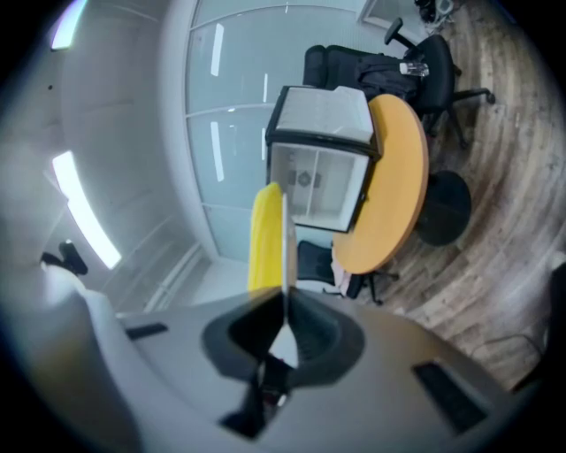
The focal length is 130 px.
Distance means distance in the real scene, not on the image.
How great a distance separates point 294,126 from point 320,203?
0.462 m

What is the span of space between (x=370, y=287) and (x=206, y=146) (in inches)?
90.16

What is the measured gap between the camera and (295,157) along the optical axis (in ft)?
2.268

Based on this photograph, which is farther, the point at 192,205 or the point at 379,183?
the point at 192,205

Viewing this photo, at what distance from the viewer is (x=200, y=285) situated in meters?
2.011

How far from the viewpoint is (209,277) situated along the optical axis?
213.6 centimetres

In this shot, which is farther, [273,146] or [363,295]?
[363,295]

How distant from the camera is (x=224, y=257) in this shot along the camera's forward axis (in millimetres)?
2266

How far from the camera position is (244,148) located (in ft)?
3.743

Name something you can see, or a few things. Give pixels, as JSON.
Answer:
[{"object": "corn", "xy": [263, 240]}, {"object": "plate", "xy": [285, 257]}]

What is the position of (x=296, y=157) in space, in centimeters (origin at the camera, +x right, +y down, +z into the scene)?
(6.6, -37.3, 69.0)

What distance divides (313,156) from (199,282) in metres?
2.596

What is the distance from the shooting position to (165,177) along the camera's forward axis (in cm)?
145.0

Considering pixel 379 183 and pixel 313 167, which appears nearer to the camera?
pixel 379 183

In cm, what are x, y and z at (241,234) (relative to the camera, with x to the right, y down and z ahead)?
(-59.9, 13.3, 180.9)

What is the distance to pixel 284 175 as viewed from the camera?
755mm

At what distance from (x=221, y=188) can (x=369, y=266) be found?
1.565 m

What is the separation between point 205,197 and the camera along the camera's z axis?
1.560m
